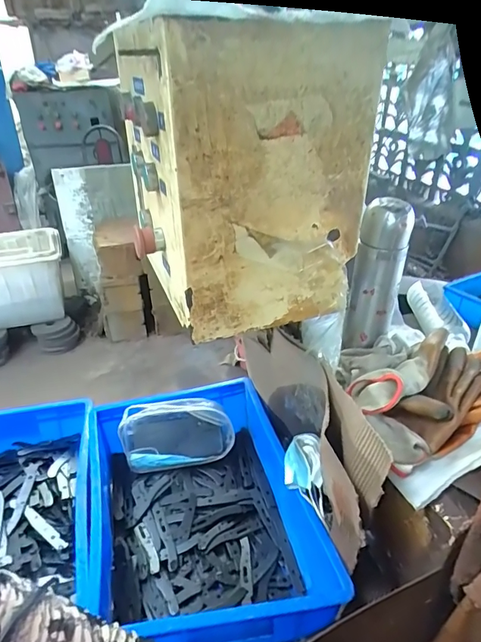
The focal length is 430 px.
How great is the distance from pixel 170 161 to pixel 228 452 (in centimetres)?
56.2

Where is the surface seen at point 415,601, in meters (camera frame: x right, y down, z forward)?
(0.169, 0.271, 0.411)

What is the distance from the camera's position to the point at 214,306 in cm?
45.5

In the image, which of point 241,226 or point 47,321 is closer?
point 241,226

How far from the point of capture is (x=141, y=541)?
0.658 meters

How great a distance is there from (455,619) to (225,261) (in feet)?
1.329

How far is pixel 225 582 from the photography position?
623mm

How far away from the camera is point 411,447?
1.532ft

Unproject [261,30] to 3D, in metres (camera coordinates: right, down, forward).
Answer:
(0.017, -0.235, 0.343)

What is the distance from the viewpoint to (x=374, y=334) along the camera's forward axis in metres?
0.610

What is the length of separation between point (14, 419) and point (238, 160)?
0.652 metres

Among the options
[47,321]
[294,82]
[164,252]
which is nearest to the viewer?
[294,82]

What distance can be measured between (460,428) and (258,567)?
0.361 metres

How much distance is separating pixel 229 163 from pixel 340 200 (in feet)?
0.424

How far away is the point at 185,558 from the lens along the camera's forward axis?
0.648 metres

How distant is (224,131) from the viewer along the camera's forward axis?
1.217 ft

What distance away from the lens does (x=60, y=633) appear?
0.906ft

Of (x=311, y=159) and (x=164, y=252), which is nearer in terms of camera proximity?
(x=311, y=159)

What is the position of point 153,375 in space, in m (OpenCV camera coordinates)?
(-0.472, 0.297, 2.320)

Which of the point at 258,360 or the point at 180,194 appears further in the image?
the point at 258,360

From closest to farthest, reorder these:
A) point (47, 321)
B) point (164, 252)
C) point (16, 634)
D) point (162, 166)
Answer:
point (16, 634), point (162, 166), point (164, 252), point (47, 321)

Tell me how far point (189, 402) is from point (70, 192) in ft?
7.065

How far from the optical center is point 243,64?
0.347 meters
